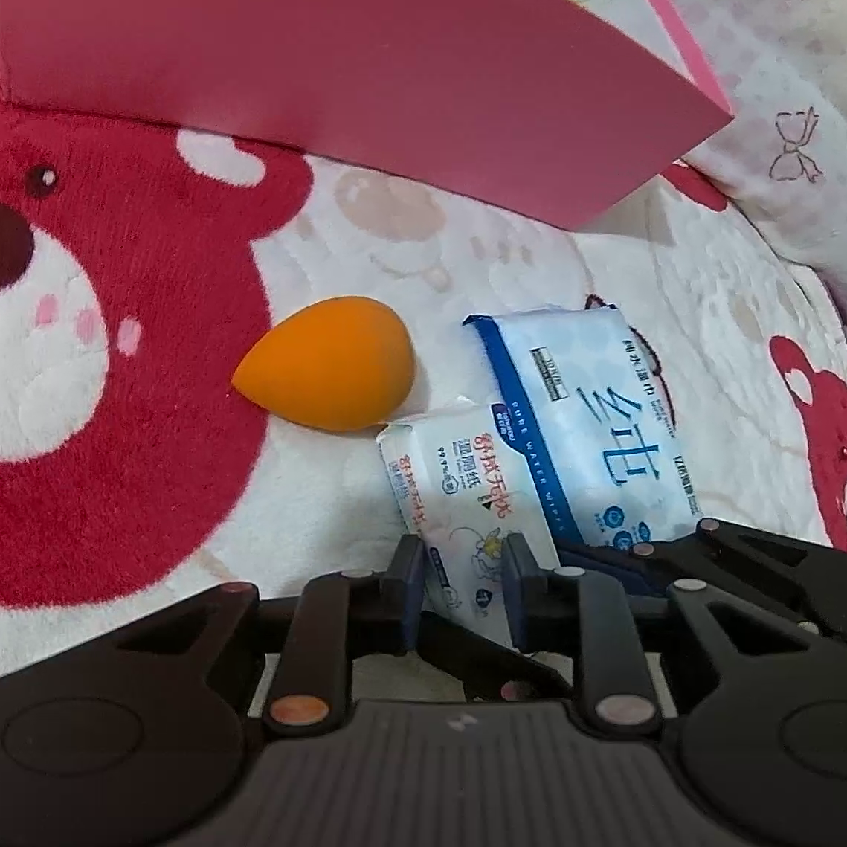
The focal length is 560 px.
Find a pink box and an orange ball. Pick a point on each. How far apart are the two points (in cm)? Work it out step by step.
Pink box: pixel (462, 76), depth ~ 17.3 cm
Orange ball: pixel (338, 364), depth ~ 15.4 cm
Gap across the image ~ 11.4 cm
Depth gap = 17.3 - 15.4 = 1.9 cm
Straight-line distance = sqrt(gap across the image**2 + depth gap**2) = sqrt(11.4**2 + 1.9**2) = 11.6 cm
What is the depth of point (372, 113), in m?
0.187
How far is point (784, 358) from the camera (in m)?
0.368
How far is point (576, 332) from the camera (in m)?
0.228
